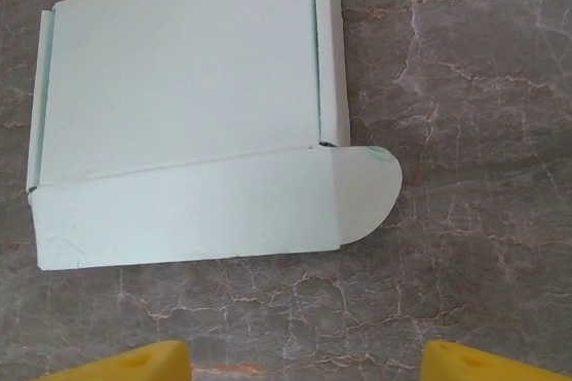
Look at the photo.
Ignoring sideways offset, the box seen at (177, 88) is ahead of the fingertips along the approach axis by 4.5 in.
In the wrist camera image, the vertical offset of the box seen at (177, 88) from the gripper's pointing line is 1.7 in up.
